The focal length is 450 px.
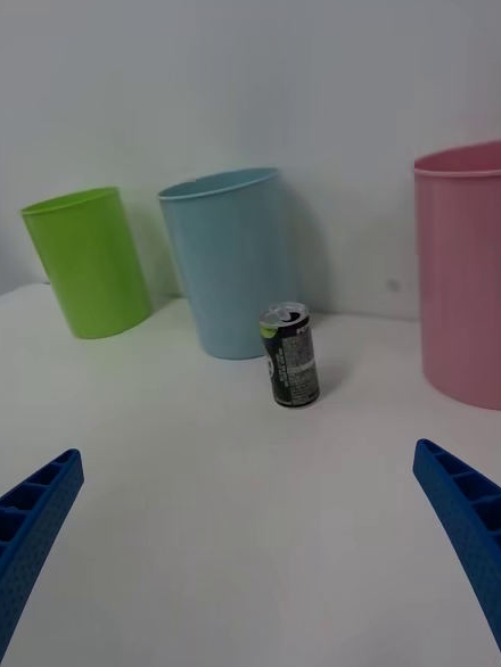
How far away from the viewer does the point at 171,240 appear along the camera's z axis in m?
0.56

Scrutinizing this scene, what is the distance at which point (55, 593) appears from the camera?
333mm

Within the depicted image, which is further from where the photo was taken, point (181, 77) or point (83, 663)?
point (181, 77)

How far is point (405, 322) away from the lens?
1.993 ft

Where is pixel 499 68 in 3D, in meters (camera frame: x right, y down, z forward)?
(0.240, -0.256, 0.429)

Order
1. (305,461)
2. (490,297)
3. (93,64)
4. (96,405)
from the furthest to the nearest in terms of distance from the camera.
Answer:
1. (93,64)
2. (96,405)
3. (305,461)
4. (490,297)

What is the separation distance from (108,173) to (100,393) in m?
0.42

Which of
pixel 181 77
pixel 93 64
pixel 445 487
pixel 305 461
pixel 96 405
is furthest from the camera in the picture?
pixel 93 64

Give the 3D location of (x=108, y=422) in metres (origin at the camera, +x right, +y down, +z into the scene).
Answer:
(-0.166, 0.105, 0.524)

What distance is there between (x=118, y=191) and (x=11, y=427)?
39.9 centimetres

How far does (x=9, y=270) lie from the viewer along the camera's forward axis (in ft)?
3.85

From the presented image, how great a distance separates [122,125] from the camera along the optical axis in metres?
0.72

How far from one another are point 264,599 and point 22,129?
930mm

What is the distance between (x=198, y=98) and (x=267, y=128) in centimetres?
11.7

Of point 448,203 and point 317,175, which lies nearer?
point 448,203

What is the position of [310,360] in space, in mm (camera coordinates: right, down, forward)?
(61, 28, 464)

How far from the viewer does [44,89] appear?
0.78 m

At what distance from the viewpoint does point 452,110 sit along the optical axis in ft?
1.53

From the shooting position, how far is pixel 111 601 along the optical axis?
0.32 meters

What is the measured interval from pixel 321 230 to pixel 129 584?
475mm

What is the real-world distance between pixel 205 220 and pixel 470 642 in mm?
438

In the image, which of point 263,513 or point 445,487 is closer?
point 445,487

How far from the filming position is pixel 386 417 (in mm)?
445
